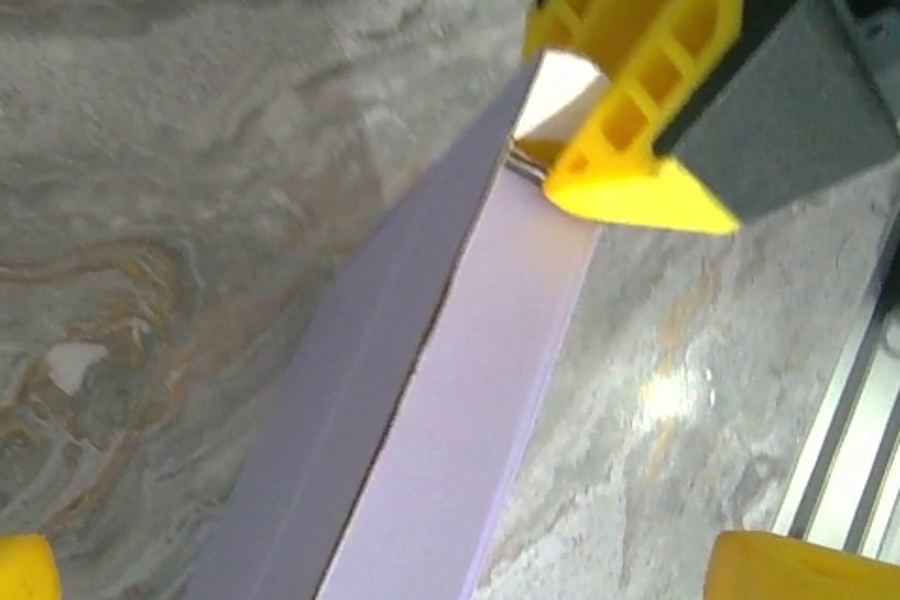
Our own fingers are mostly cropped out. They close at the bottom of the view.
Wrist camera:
What distance along the pointing axis separates the jaws from the box seen at column 407, row 471?

Roughly 4.7 cm

How far left or right should I steer the arm to line up with the box seen at column 407, row 471?

Right 0.6 cm

